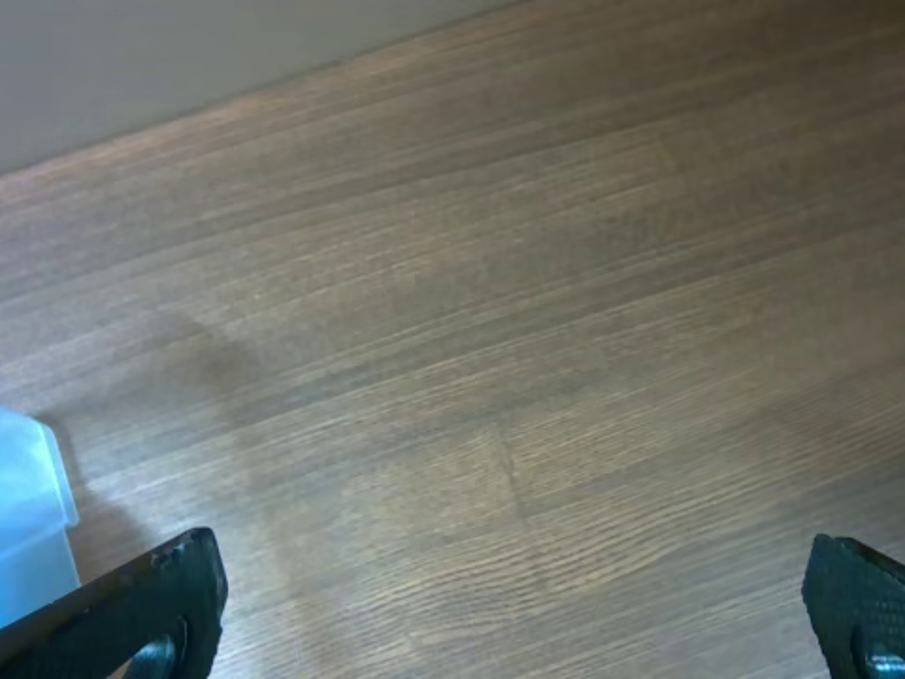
Moving straight along its axis, the tool tip reaches the level of the container at [4, 515] after 14 centimetres.
The side-to-side move that centers the gripper on the container at [4, 515] is 24 centimetres to the left.
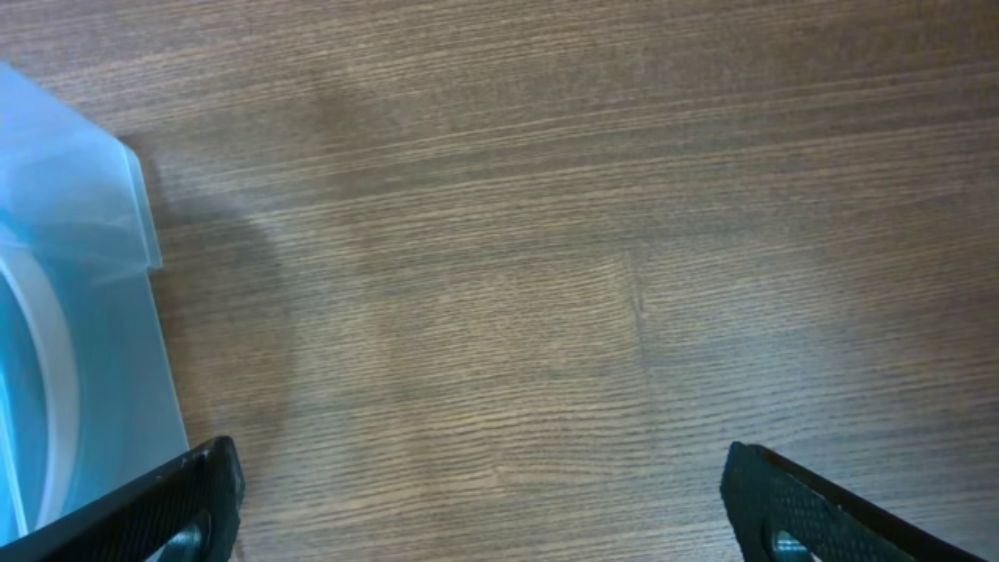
Moving straight along its axis, the tool tip reaches the level of the container at [91, 423] after 7 centimetres.
The side-to-side move that centers the gripper on the container at [91, 423] is 14 centimetres to the left.
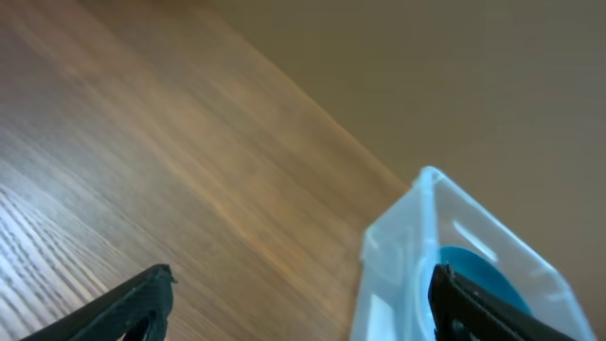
Moving straight along its axis, the tool tip reaches the level of the container at [402, 261] after 18 centimetres.
The side-to-side move that centers the gripper on the container at [402, 261] is 11 centimetres to the right.
